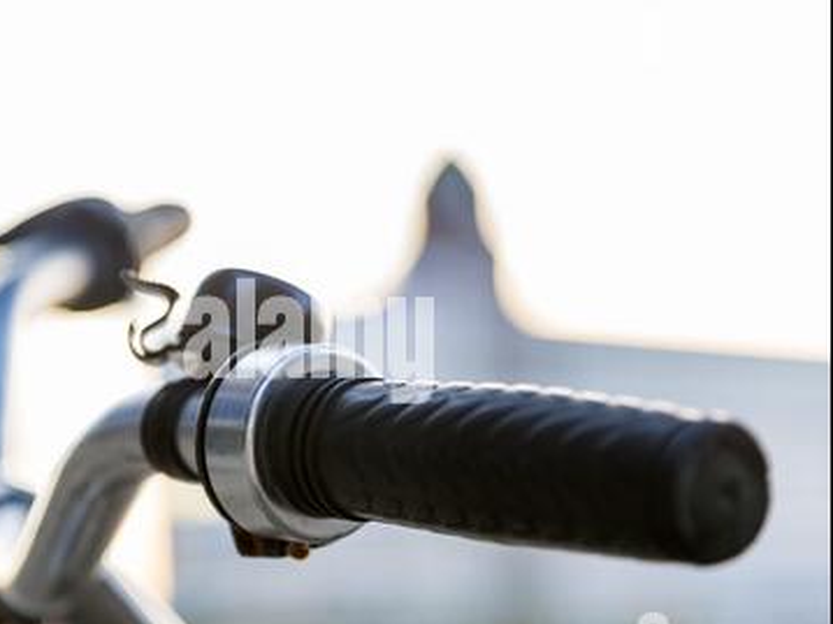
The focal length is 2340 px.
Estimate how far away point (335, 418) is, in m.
0.617
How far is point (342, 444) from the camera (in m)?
0.607
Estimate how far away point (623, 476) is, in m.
0.522
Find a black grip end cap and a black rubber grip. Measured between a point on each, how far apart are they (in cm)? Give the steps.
Black grip end cap: at (718, 490), depth ~ 52.6 cm
Black rubber grip: at (520, 467), depth ~ 54.6 cm
Offset across the image ~ 4.3 cm
Depth offset = 54.6 - 52.6 = 2.0 cm
Distance = sqrt(offset across the image**2 + depth offset**2) = sqrt(4.3**2 + 2.0**2) = 4.7 cm
